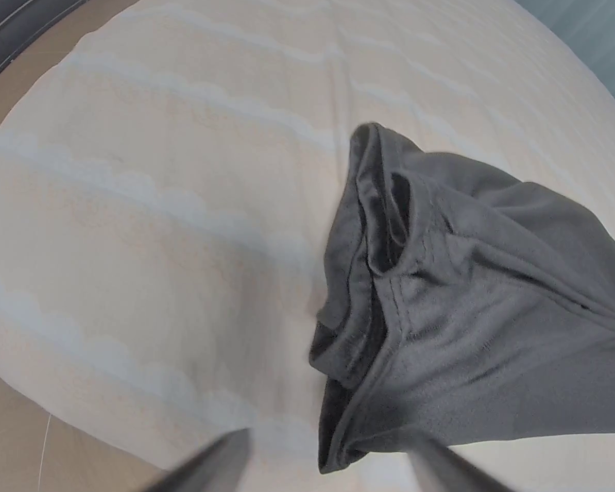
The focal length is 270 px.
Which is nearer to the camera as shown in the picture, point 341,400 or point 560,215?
point 341,400

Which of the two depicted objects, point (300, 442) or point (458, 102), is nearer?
point (300, 442)

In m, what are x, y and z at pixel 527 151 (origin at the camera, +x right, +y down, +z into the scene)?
(0.204, -0.100, 0.206)

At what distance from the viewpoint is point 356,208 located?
0.428 feet

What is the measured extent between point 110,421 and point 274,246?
4.18 inches

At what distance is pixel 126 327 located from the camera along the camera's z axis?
3.76 inches

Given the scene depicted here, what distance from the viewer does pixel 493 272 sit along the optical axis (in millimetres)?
131

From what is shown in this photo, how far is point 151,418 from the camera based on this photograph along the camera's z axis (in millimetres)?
85

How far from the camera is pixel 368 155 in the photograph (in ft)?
0.458

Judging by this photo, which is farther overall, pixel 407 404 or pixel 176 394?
pixel 407 404

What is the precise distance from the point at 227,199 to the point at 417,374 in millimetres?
127

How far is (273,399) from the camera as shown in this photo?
0.317 ft

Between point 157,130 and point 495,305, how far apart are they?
207 mm

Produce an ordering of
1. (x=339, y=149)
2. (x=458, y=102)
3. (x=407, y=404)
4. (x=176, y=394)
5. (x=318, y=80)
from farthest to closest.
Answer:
(x=458, y=102), (x=318, y=80), (x=339, y=149), (x=407, y=404), (x=176, y=394)

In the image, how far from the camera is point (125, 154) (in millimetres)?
123

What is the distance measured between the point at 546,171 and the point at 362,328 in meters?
0.258

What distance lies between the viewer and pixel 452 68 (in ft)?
0.741

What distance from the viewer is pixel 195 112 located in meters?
0.140

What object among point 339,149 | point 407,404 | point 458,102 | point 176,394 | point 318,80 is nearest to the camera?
point 176,394

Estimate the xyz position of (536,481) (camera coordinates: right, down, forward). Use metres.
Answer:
(0.161, 0.155, 0.098)

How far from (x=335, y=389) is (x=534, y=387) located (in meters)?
0.134

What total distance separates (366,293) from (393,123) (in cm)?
12.0

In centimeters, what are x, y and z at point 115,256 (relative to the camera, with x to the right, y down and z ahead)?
(-8.5, 0.1, 10.5)
